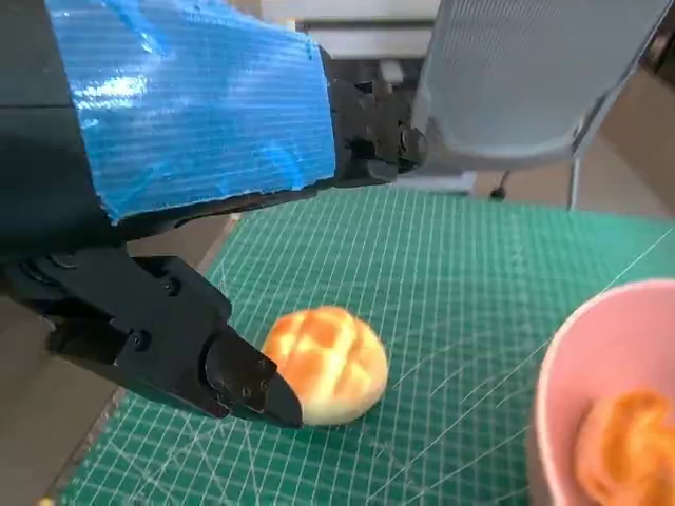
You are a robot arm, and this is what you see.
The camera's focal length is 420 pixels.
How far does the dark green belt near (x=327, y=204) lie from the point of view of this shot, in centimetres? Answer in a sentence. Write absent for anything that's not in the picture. absent
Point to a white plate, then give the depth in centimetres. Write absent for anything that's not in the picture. absent
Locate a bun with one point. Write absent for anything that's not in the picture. (x=328, y=364)
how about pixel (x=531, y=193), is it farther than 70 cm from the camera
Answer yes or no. yes
